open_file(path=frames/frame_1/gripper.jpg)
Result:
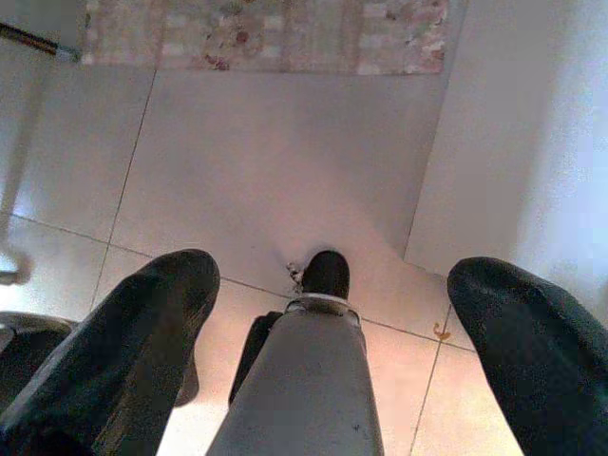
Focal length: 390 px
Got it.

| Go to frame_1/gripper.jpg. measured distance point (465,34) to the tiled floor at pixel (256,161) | 372 mm |
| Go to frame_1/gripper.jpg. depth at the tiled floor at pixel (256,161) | 625 mm |
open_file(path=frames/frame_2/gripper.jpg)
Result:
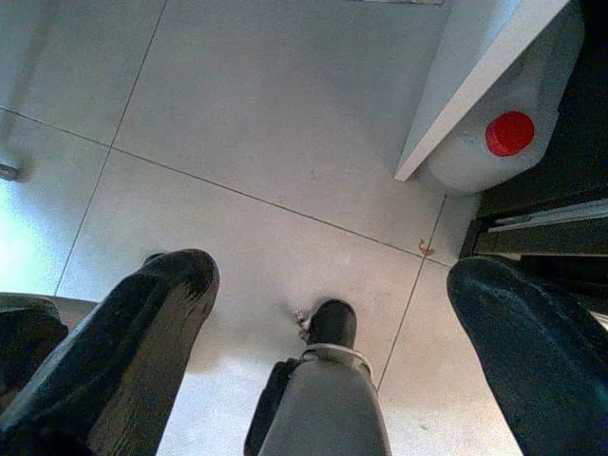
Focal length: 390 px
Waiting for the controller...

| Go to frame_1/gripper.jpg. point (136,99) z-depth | 662 mm |
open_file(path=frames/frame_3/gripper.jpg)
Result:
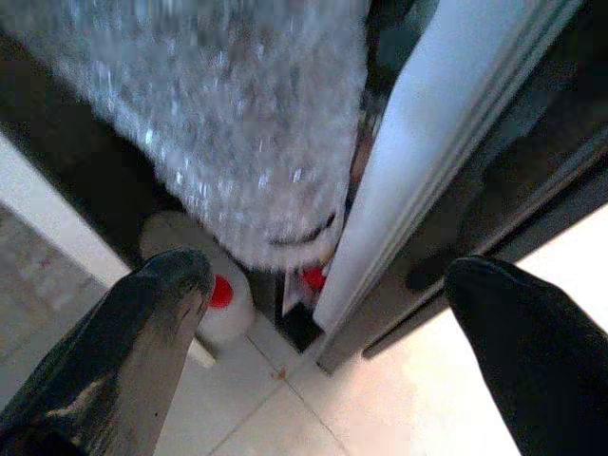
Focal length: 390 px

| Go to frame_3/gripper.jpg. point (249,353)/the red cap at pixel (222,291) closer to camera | The red cap at pixel (222,291) |
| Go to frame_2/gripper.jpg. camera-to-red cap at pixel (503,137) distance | 407 mm |
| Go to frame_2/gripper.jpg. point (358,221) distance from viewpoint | 635 mm |
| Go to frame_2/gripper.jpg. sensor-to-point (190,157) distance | 665 mm |
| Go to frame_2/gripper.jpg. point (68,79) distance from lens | 698 mm |
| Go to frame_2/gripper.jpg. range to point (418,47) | 622 mm |
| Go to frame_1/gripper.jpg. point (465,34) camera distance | 569 mm |
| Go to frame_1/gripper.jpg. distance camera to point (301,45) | 622 mm |
